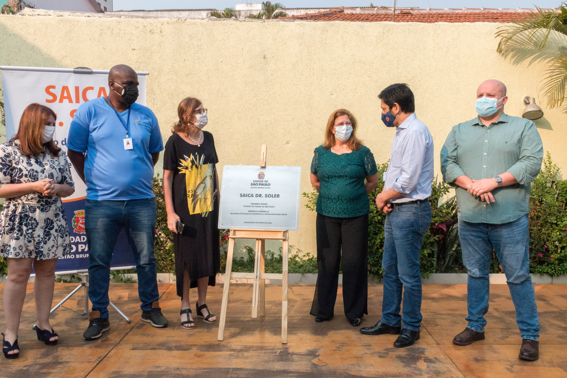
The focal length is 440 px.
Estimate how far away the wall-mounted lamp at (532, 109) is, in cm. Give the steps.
Edges: (532, 97), (532, 120)
True size ≈ 30.3 cm
Size in pixels = 120 - 97 = 23 px
Depth = focal length * true size / size in pixels = 440 * 30.3 / 23 = 579.7 cm
